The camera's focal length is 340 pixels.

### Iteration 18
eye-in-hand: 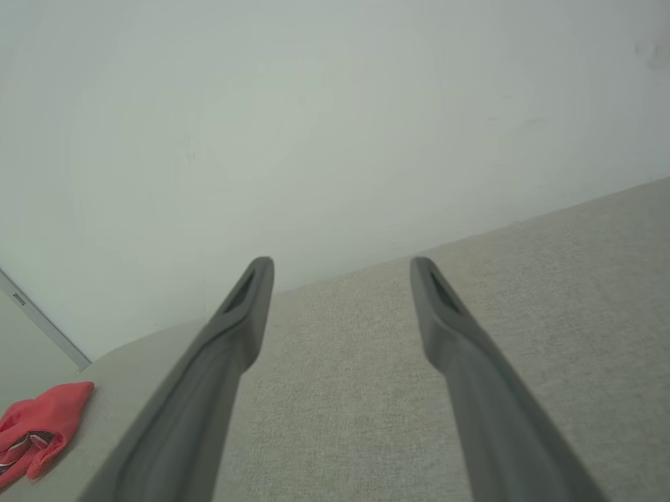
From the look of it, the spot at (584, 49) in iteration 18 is 43.9 cm from the camera.
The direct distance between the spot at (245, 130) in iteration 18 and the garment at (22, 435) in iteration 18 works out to 52.0 cm.

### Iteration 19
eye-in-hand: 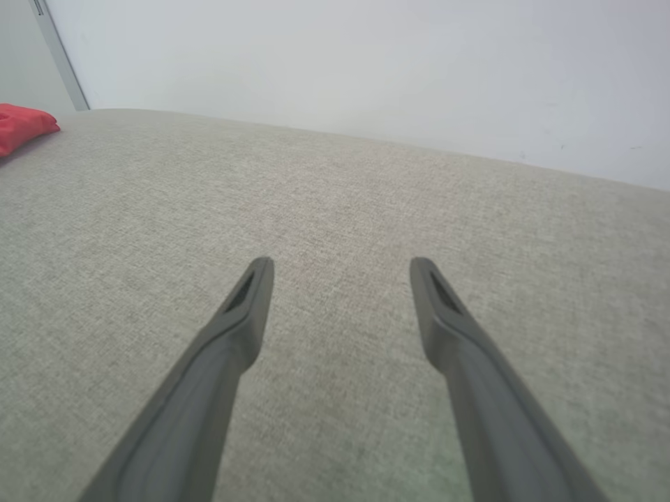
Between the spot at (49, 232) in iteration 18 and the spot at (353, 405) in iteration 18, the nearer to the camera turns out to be the spot at (353, 405) in iteration 18.
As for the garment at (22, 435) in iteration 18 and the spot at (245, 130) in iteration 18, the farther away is the spot at (245, 130) in iteration 18.
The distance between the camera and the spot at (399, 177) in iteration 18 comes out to 57.1 cm.
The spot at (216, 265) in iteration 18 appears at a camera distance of 73.3 cm.
